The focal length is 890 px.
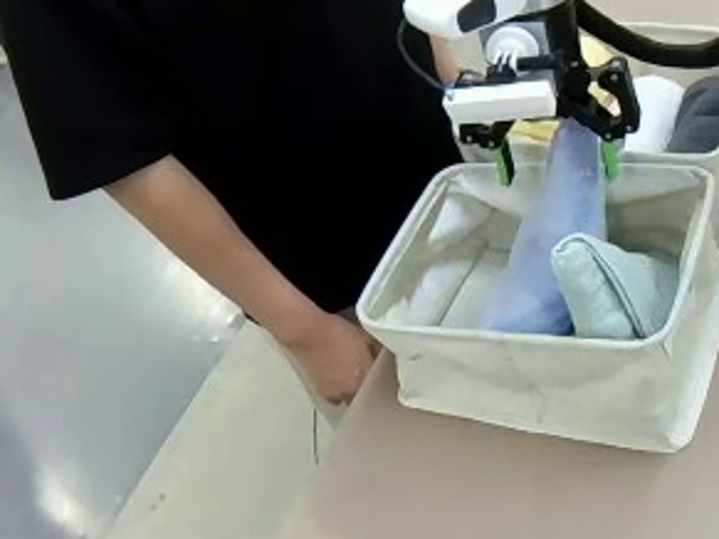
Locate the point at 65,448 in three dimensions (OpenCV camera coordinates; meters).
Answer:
(-0.834, 0.473, 2.383)

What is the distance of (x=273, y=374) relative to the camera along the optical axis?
229.4 cm

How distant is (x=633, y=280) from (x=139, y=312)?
2.215 meters

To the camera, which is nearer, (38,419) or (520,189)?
(520,189)

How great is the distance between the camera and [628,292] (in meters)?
0.659

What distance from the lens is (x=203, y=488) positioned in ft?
6.908

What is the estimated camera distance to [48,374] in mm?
2640

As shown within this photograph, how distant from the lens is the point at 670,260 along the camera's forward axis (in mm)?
812

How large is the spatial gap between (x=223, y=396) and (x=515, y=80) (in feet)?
5.973

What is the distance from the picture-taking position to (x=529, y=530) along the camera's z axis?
2.299 feet

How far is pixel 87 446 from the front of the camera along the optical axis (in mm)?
2351

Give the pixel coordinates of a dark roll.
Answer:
(705,119)

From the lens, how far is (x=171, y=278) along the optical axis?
9.034ft

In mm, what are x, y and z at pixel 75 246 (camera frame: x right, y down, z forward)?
(-1018, -103, 3102)

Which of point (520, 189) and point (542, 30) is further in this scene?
point (520, 189)

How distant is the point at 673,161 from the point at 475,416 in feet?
0.953

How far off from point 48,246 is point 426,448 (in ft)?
8.808
